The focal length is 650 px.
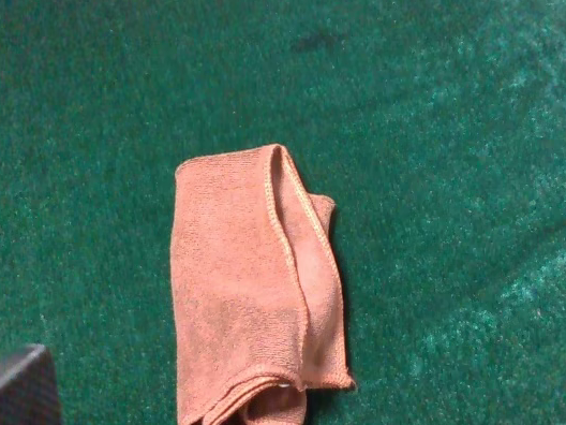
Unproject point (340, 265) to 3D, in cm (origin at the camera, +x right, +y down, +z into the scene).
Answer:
(3.6, 3.3, 40.3)

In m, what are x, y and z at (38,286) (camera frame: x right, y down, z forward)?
(-0.149, 0.045, 0.402)

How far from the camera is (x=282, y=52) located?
500 millimetres

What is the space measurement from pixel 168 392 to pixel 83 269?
9.8cm

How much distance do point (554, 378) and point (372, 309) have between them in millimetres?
108

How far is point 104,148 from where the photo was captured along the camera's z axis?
45.5 cm

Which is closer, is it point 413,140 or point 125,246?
point 125,246

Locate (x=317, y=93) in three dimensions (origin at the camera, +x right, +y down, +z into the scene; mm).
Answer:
(26, -87, 477)

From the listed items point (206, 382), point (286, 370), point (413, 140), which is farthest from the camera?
point (413, 140)

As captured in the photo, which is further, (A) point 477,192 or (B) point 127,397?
(A) point 477,192

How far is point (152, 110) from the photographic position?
473 millimetres

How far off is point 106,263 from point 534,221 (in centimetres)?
27.2

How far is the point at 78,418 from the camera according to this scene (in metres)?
0.358

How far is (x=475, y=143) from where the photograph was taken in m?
0.449

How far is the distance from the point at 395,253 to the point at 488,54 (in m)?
0.188

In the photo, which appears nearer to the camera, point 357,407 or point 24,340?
point 357,407

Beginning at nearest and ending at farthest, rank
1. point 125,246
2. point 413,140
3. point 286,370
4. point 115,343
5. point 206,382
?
point 286,370
point 206,382
point 115,343
point 125,246
point 413,140

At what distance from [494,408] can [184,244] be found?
0.311m

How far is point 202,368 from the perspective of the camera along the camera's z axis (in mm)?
350

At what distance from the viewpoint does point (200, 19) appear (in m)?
0.519

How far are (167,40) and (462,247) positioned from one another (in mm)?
273

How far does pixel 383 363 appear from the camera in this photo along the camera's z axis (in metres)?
0.369

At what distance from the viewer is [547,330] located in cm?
37.7
